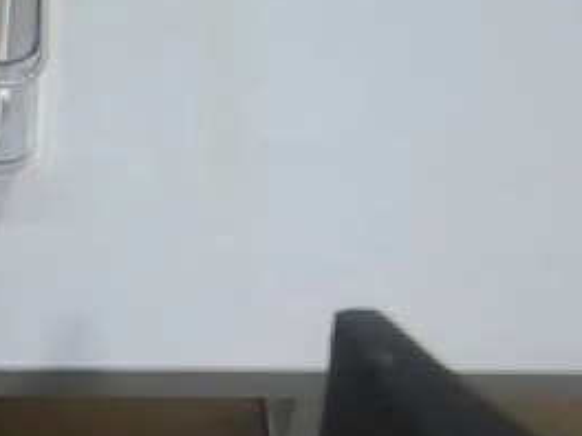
true distance the spot at pixel (320, 249) to the spot at pixel (102, 93): 0.08 meters.
measured depth of the spot at pixel (472, 201): 0.33 meters.
camera depth of the spot at pixel (206, 78): 0.34 meters.
the spot at pixel (320, 249) vs the spot at pixel (289, 1) nearer: The spot at pixel (320, 249).
larger camera distance the spot at pixel (102, 93) or the spot at pixel (382, 368): The spot at pixel (102, 93).
